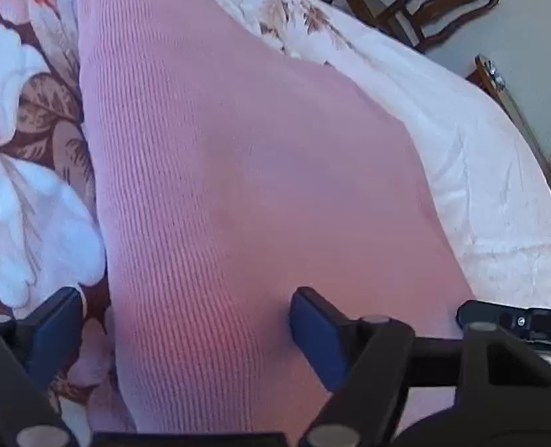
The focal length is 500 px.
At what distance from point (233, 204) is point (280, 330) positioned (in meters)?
0.046

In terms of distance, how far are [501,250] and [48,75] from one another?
0.469 meters

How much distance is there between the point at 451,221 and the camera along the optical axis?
42.3 centimetres

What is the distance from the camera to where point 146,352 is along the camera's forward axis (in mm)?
133

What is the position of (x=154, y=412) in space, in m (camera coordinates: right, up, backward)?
(-0.032, -0.054, -0.129)

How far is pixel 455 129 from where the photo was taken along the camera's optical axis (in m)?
0.566

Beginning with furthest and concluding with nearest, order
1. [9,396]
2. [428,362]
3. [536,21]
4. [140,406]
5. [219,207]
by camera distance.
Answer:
[536,21]
[219,207]
[140,406]
[428,362]
[9,396]

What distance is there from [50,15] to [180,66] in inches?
3.03

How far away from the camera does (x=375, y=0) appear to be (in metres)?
2.427

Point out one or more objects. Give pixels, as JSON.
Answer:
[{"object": "pink garment", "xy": [243, 157]}]

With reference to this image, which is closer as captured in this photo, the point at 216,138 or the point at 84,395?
the point at 84,395

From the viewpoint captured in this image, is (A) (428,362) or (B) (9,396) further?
(A) (428,362)

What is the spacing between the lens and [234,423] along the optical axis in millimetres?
131

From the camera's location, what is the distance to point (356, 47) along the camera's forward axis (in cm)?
44.5

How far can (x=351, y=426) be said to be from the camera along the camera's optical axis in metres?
0.069

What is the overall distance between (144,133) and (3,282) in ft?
0.224

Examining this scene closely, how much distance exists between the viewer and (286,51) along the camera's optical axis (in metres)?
0.351

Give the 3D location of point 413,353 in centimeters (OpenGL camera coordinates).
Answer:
(2.9, -2.6, -9.6)
